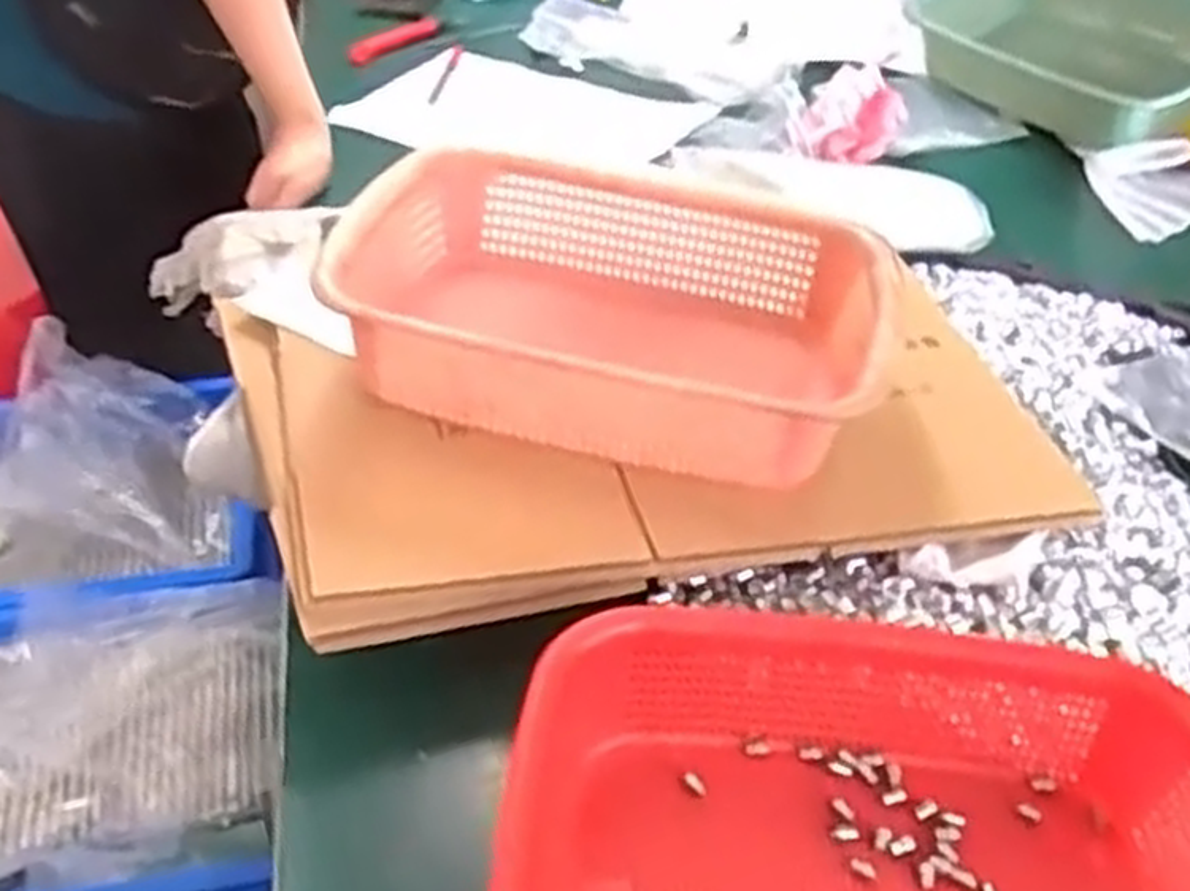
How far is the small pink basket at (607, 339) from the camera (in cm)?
69.5
